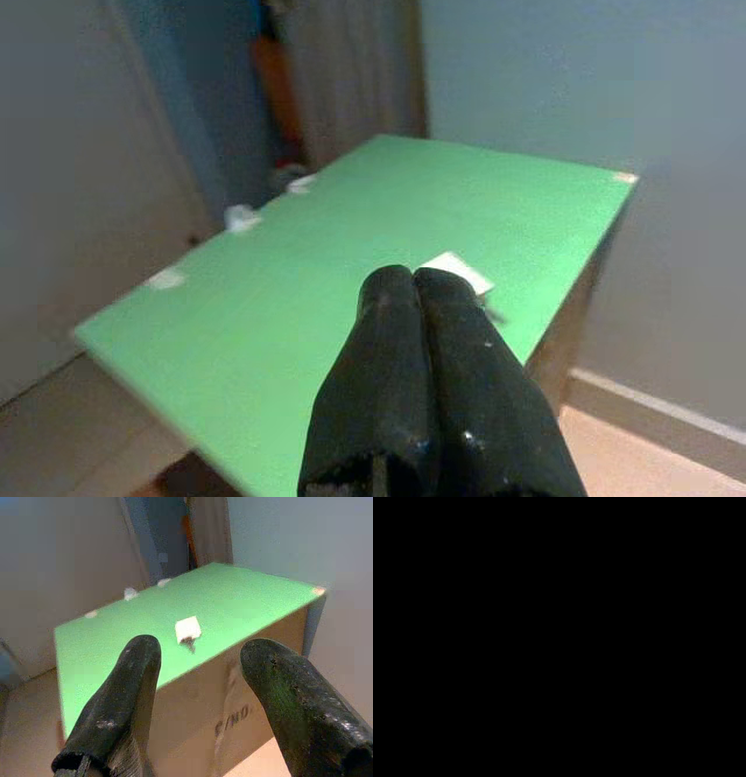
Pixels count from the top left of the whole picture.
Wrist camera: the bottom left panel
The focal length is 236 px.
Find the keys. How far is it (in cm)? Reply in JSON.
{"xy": [188, 630], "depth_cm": 49.1}
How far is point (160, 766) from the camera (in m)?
0.518
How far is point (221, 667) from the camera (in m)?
0.467
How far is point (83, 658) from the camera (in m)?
0.510
